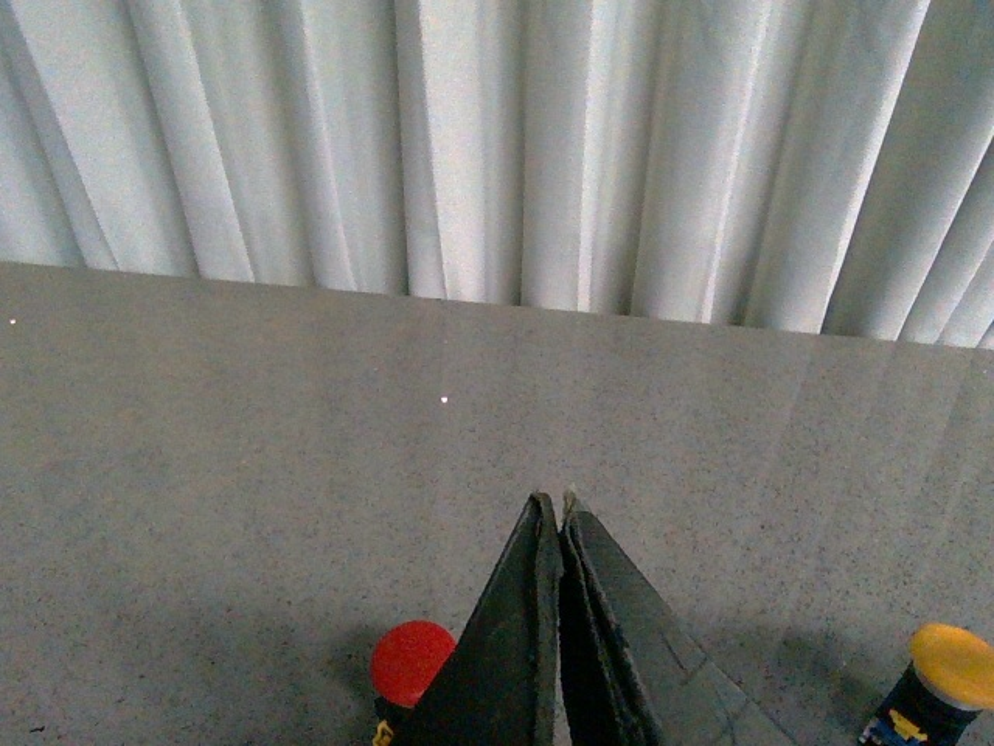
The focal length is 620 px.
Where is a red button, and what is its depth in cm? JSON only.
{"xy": [412, 661], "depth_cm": 26.4}
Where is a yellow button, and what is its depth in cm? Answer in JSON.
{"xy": [951, 670], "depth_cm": 26.2}
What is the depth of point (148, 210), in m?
0.764
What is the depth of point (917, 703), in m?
0.272
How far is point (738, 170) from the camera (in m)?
0.633
